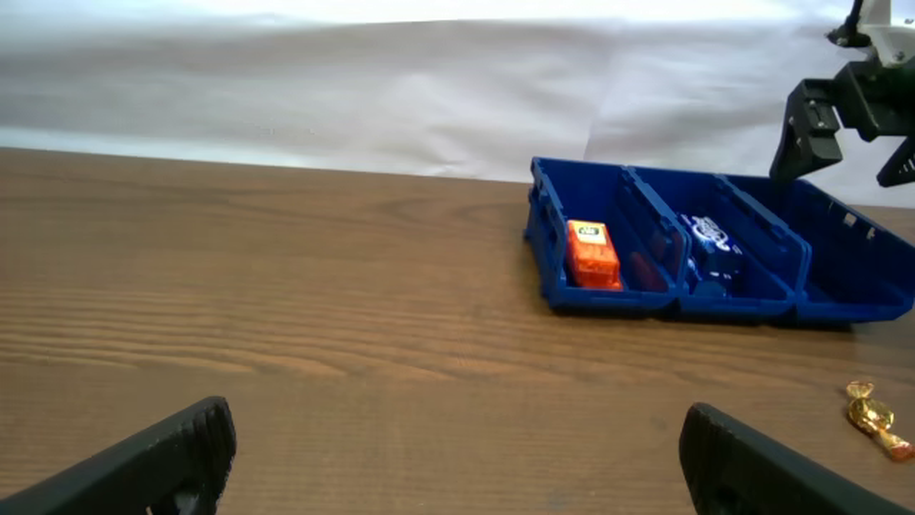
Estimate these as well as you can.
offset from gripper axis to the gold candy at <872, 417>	right: 28 cm and down: 16 cm
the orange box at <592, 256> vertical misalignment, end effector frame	down: 10 cm
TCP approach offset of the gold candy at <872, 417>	18 cm
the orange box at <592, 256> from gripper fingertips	32 cm
